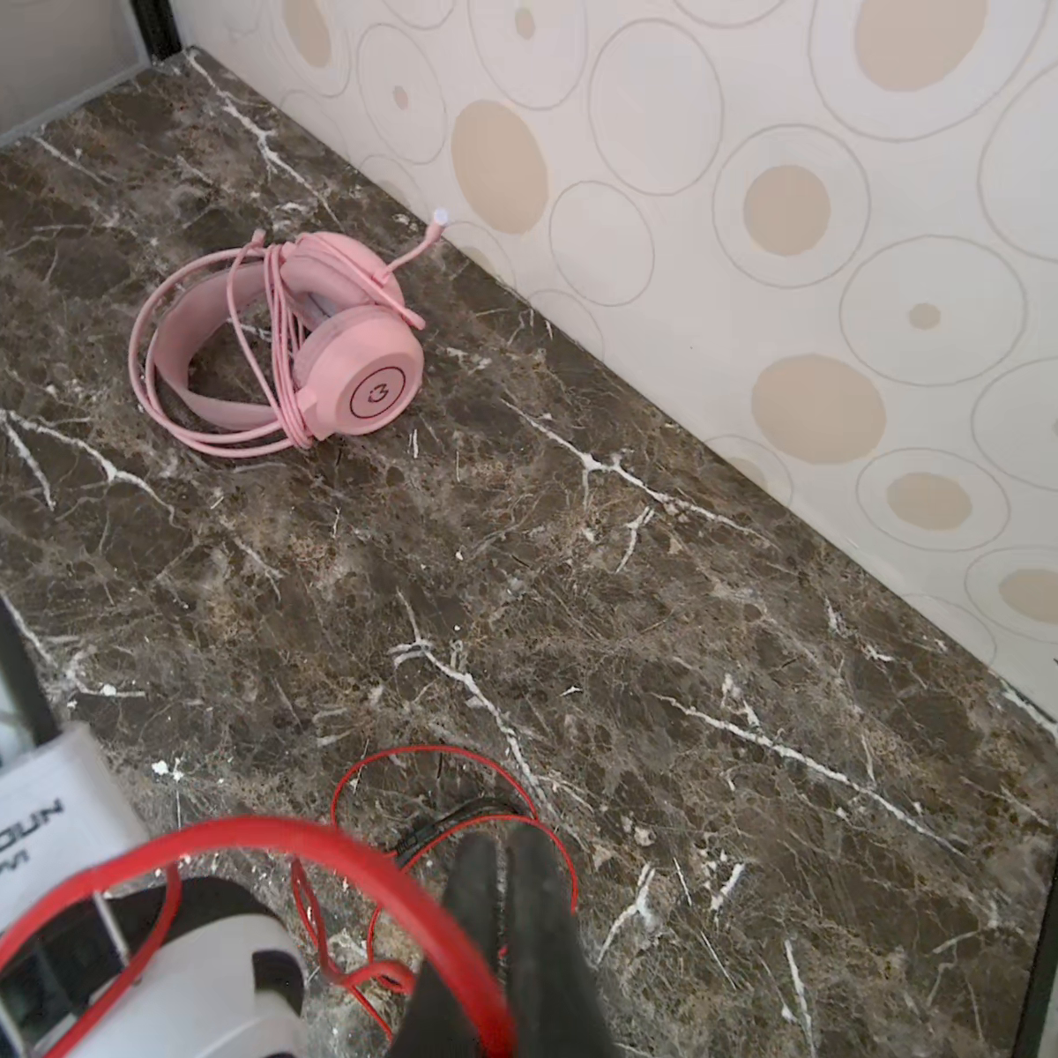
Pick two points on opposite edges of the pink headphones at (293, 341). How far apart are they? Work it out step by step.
Real span ≈ 16.4 cm
Opposite edges: (282, 243), (305, 448)
Span in the image = √((305 − 282)² + (448 − 243)²) = 206 px
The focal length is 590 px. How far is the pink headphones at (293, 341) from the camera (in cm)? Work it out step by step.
Depth = focal length × real span / span in the image = 590 × 16.4 / 206 = 47.0 cm
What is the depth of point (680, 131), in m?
0.41
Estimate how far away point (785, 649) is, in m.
0.52
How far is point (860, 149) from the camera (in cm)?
35.0
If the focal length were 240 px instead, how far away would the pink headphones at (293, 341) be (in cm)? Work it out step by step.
Depth = focal length × real span / span in the image = 240 × 16.4 / 206 = 19.1 cm
